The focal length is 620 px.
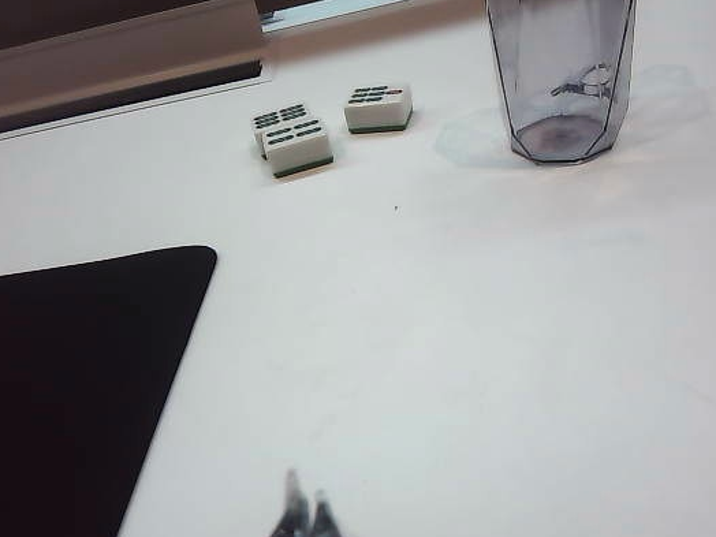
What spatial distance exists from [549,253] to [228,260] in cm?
18.1

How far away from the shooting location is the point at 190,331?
318mm

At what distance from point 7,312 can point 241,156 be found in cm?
19.3

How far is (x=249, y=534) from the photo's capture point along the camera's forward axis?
223mm

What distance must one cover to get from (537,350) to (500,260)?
0.065 m

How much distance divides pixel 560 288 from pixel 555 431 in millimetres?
80

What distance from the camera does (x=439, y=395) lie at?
0.254 meters

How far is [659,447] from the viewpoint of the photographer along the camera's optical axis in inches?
8.52

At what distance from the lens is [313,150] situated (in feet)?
1.410

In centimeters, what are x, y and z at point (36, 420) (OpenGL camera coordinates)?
(-14.7, -6.9, -28.7)

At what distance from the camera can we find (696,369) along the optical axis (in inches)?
9.39

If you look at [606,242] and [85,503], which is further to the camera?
[606,242]

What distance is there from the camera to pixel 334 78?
0.559 m

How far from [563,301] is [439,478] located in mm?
106

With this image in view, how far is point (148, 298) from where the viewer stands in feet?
1.132

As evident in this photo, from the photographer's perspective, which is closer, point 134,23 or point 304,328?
point 304,328

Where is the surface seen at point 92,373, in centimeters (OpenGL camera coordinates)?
(-12.9, -5.1, -30.5)

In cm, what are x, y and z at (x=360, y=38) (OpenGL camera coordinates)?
(0.2, 23.2, -62.9)

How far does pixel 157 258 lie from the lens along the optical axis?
0.375 meters

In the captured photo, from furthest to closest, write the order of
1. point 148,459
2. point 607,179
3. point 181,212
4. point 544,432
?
point 181,212, point 607,179, point 148,459, point 544,432

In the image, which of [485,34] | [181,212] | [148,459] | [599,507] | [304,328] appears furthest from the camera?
[485,34]

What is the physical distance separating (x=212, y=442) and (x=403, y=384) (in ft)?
0.273

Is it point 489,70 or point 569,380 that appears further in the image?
point 489,70
